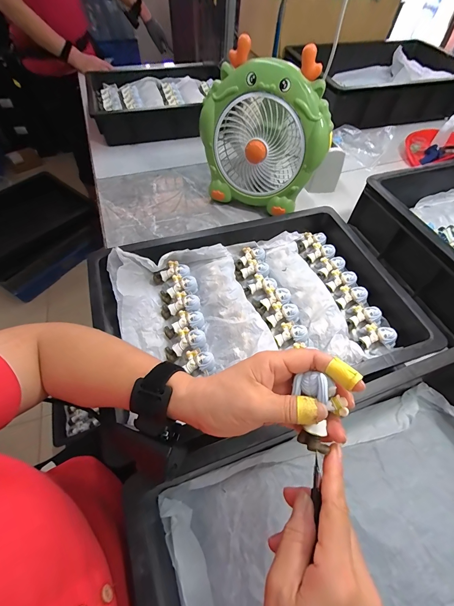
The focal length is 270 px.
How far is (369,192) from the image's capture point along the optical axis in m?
0.528

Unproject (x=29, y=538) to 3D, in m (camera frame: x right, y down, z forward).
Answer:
(-0.145, 0.172, 0.193)

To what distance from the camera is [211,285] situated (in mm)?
453

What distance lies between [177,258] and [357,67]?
135.5cm

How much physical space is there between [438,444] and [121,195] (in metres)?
0.837

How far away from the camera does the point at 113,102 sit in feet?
3.631

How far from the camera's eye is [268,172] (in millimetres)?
655

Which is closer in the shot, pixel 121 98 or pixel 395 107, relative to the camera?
pixel 395 107

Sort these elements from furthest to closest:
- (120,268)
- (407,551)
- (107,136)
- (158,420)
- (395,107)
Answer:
(107,136) → (395,107) → (120,268) → (407,551) → (158,420)

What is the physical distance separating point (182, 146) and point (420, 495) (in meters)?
1.043

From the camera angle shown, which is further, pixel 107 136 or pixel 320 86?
pixel 107 136

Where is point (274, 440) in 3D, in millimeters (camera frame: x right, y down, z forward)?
(62, 179, 347)

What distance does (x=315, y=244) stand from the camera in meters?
0.513

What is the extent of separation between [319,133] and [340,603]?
59.1 cm

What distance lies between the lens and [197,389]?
21.7cm

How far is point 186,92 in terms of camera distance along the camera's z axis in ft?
3.624

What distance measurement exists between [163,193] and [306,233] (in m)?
0.420

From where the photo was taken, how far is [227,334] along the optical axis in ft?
1.314

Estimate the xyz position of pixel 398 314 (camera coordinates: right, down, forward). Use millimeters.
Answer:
(264, 18, 416)

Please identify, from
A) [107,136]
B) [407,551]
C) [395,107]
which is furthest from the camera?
[107,136]

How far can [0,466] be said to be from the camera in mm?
210

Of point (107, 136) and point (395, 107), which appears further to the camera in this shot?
point (107, 136)

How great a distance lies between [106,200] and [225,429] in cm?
71.3
